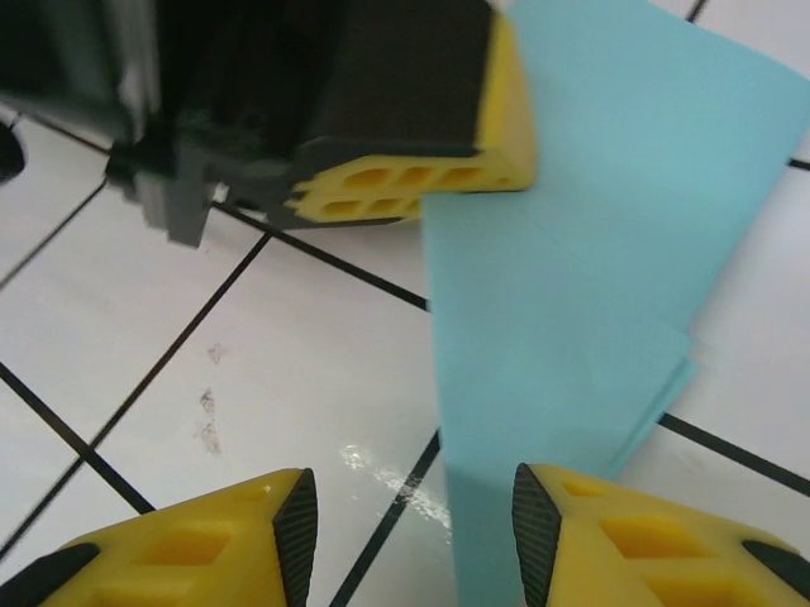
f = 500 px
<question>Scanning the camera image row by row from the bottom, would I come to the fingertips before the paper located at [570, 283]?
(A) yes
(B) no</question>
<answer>(A)</answer>
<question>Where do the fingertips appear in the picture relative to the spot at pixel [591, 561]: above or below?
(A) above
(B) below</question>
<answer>(A)</answer>
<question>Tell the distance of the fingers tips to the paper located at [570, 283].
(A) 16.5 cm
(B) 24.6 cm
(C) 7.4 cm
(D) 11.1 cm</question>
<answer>(C)</answer>
